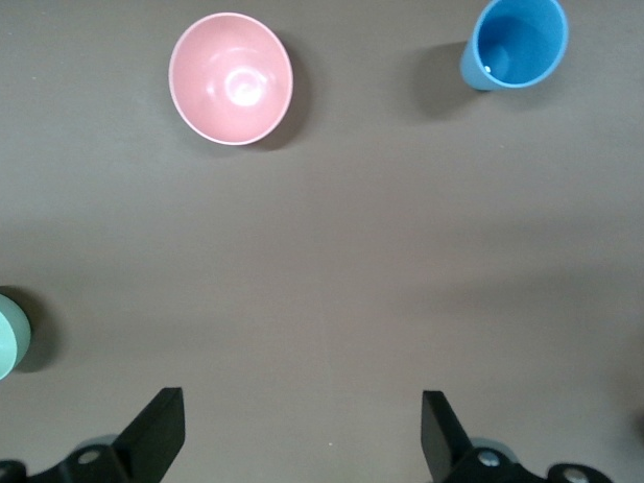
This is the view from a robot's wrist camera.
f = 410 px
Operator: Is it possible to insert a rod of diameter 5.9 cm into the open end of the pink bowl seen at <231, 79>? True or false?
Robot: true
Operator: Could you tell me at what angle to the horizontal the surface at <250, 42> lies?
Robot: 51 deg
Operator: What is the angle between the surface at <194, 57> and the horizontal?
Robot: 53 deg
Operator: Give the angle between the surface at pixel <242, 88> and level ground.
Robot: 3 deg
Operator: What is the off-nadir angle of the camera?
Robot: 13 deg
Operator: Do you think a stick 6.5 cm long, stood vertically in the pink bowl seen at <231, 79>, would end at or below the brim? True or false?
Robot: false
